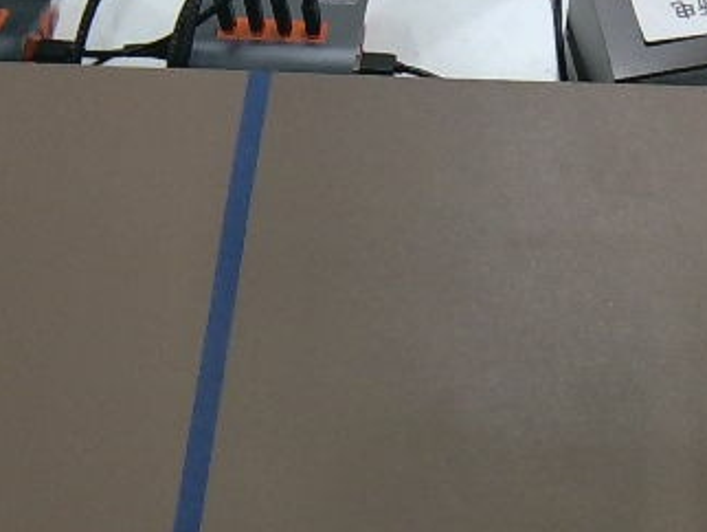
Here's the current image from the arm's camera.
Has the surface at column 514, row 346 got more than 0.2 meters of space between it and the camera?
yes
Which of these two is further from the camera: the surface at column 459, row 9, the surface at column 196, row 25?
the surface at column 459, row 9
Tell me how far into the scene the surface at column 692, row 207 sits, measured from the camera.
~0.40 meters
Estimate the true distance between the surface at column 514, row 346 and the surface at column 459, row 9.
~0.26 meters
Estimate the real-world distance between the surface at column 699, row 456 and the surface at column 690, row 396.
~0.02 meters
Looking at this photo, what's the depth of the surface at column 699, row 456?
~0.36 meters
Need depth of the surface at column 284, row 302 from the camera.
~0.40 meters
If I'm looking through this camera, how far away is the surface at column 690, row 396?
~0.37 meters
